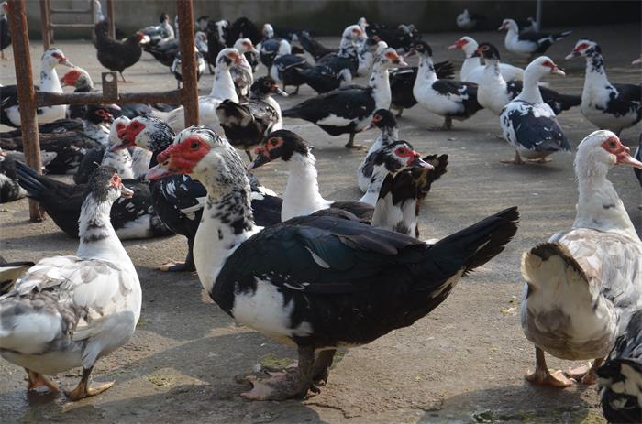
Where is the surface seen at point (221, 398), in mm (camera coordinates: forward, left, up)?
(3629, 428, -805)

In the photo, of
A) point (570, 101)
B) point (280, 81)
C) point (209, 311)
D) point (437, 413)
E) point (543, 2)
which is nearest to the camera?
point (437, 413)

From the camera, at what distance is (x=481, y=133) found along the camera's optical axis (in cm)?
952

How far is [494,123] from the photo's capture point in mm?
10070

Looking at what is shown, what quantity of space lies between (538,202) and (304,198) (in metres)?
2.57

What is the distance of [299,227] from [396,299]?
527mm

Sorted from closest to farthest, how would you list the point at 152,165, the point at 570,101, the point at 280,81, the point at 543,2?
the point at 152,165 < the point at 570,101 < the point at 280,81 < the point at 543,2

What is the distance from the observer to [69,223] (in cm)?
577

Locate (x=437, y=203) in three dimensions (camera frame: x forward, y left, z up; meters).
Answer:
(6.76, -0.93, 0.07)

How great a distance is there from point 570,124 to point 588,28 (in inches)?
431

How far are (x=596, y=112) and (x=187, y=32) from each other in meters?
4.56

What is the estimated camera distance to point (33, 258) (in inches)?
216

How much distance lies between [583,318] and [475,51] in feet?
25.4

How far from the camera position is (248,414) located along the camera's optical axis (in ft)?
11.5

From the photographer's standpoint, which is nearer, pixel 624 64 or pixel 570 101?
pixel 570 101

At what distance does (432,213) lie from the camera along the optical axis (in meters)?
6.48

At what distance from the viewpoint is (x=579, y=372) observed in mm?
3779

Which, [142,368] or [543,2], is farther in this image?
[543,2]

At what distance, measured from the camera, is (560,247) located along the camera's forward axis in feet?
10.3

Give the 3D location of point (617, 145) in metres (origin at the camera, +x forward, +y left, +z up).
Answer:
(4.36, -1.53, 0.35)

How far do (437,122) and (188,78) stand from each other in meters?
4.81

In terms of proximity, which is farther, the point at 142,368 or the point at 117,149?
the point at 117,149

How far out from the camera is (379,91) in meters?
8.94
